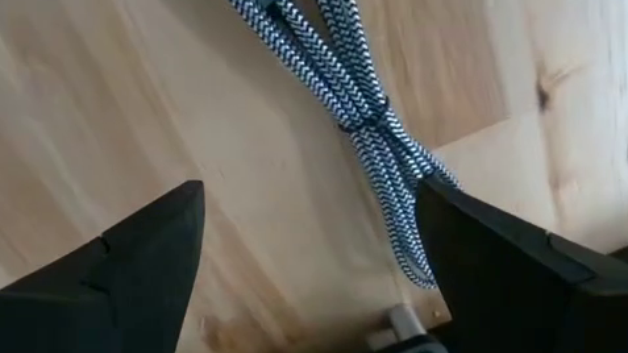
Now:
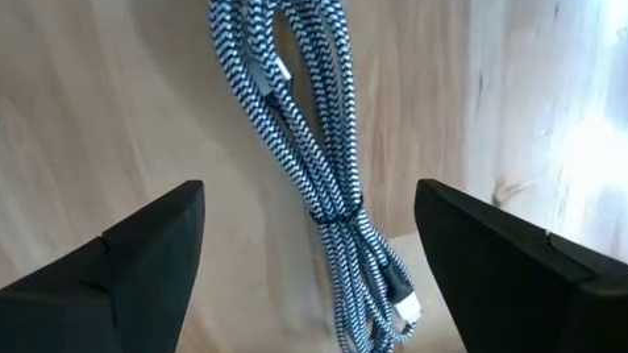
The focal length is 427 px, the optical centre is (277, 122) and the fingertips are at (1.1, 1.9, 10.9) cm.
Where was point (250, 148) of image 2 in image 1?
[266, 69]
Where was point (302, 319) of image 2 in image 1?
[359, 251]
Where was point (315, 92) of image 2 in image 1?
out of view
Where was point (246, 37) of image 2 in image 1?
out of view
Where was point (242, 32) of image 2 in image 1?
out of view
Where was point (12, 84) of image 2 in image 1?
[37, 40]
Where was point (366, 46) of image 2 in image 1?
out of view
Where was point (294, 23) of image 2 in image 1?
out of view
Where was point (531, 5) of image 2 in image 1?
out of view
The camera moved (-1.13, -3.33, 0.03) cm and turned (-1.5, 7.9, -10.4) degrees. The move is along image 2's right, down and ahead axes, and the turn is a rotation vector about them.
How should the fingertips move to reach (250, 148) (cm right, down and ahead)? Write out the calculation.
In image 1: (266, 69)
Lens distortion: small
Corrected for the turn = (266, 69) rotated by (1.5, -7.9, 10.4) degrees = (218, 50)
Shift in y = 50 − 148 = -98 px
Pixels from centre = 50 − 122 = -72 px
Depth = (focal length × move down − pixels from centre × move ahead) ÷ shift = (427 × (-3.33) − (-72) × 0.03) ÷ (-98) = (-1421.91 − (-2.16)) ÷ (-98) = -1419.75 ÷ (-98) = 14.5 cm
Right of the camera = (x − centre x) × depth ÷ focal length = (250 − 277) × 14.5 ÷ 427 = -0.9 cm
Down from the camera = (y − centre y) × depth ÷ focal length = (148 − 122) × 14.5 ÷ 427 = 0.9 cm
From the fingertips = (right, down, depth) − fingertips = (-0.9, 0.9, 14.5) − (1.1, 1.9, 10.9) = (-2.0, -1.0, 3.6) cm
Is that point where the fingertips would close? no
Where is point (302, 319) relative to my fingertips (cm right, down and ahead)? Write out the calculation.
In image 1: (359, 251)
Lens distortion: small
Corrected for the turn = (359, 251) rotated by (1.5, -7.9, 10.4) degrees = (276, 244)
Shift in y = 244 − 319 = -75 px
Pixels from centre = 244 − 122 = 122 px
Depth = (focal length × move down − pixels from centre × move ahead) ÷ shift = (427 × (-3.33) − 122 × 0.03) ÷ (-75) = (-1421.91 − 3.66) ÷ (-75) = -1425.57 ÷ (-75) = 19.0 cm
Right of the camera = (x − centre x) × depth ÷ focal length = (302 − 277) × 19.0 ÷ 427 = 1.1 cm
Down from the camera = (y − centre y) × depth ÷ focal length = (319 − 122) × 19.0 ÷ 427 = 8.8 cm
From the fingertips = (right, down, depth) − fingertips = (1.1, 8.8, 19.0) − (1.1, 1.9, 10.9) = (0.0, 6.9, 8.1) cm
Is that point where the fingertips would close? no
